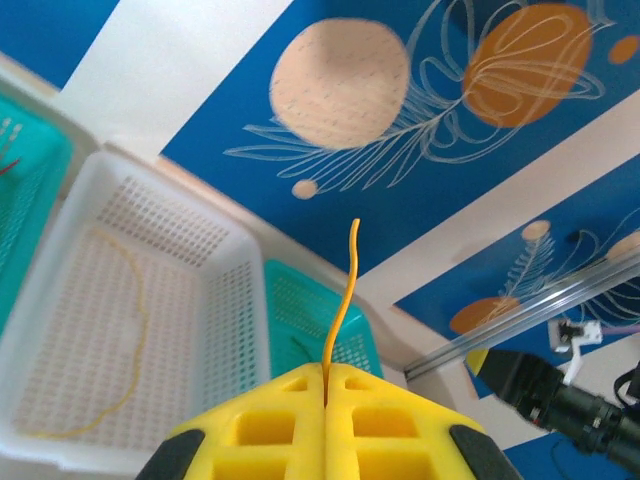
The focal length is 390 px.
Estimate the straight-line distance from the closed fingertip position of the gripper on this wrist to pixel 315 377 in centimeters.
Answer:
1.2

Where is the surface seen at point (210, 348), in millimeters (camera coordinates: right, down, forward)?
(-149, 147, 529)

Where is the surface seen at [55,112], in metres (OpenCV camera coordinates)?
(-0.314, -0.150, 0.461)

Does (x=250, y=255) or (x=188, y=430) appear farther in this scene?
(x=250, y=255)

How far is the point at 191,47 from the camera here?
1.419 feet

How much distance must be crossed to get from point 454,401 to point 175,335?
713 mm

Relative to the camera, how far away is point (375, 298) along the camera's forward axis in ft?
2.65

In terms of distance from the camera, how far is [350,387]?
8.2 cm

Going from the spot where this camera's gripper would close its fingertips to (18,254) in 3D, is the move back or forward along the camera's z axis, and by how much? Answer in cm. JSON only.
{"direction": "forward", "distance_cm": 23.8}

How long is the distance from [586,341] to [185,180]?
0.54 metres

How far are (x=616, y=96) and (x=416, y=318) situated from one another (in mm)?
542

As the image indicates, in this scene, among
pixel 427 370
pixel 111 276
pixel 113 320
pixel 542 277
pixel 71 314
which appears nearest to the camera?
pixel 71 314

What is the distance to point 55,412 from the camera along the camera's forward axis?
14.62 inches

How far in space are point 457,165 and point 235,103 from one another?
1.103ft

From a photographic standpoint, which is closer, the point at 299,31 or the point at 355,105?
the point at 299,31

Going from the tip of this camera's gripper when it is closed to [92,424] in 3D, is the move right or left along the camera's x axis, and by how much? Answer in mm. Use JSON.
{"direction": "left", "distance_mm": 229}

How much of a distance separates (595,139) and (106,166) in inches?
27.32

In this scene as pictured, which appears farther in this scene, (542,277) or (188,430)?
(542,277)

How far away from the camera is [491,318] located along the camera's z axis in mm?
920

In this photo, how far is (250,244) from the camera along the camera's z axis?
605mm

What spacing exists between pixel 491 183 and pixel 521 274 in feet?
0.93

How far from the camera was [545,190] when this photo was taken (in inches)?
25.82

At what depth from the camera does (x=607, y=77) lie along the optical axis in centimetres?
52.5

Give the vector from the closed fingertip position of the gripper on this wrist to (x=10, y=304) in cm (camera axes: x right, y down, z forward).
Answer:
(-24.4, 1.6, 21.1)

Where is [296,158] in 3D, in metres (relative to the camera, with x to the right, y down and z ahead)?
(-0.034, -0.113, 0.551)

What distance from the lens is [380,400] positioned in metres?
0.07

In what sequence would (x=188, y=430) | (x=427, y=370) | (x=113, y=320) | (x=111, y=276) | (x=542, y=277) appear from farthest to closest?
(x=427, y=370), (x=542, y=277), (x=111, y=276), (x=113, y=320), (x=188, y=430)
